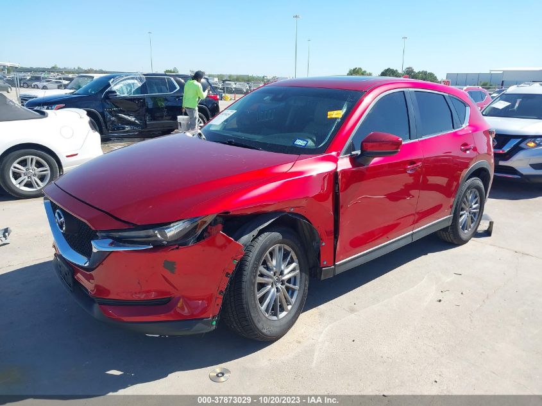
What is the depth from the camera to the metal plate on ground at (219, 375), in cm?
282.0
